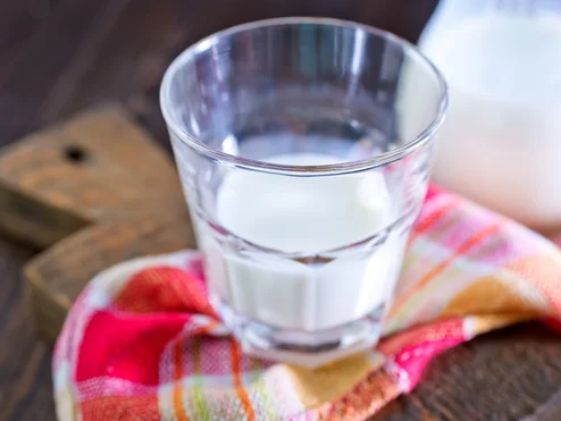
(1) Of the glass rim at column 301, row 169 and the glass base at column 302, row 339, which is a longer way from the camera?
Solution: the glass base
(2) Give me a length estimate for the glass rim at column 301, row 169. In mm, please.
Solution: 83 mm
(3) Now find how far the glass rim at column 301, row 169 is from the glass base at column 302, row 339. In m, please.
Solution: 0.077 m
